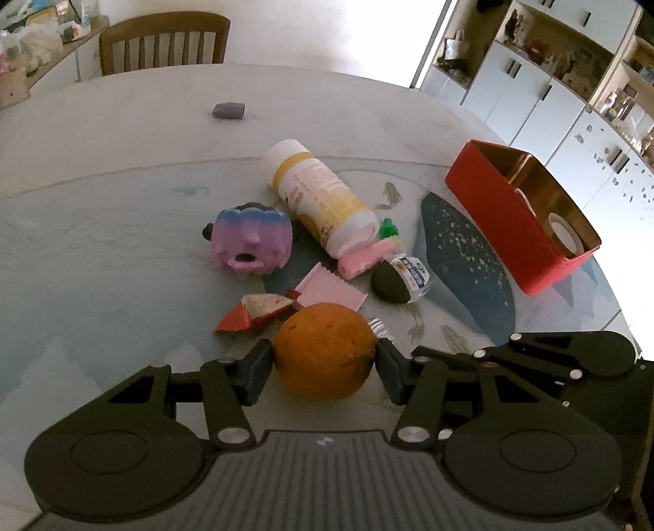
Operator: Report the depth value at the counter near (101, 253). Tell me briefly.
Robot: Looks like 18.8cm.
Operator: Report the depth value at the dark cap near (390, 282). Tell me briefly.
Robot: Looks like 22.0cm.
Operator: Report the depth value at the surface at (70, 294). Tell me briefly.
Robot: Looks like 16.4cm.
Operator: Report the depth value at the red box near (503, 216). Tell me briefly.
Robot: Looks like 28.1cm.
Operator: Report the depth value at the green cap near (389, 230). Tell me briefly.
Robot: Looks like 25.4cm.
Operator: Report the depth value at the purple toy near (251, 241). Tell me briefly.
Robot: Looks like 17.5cm.
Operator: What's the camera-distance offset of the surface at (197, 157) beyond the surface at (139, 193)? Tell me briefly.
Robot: 4.1cm.
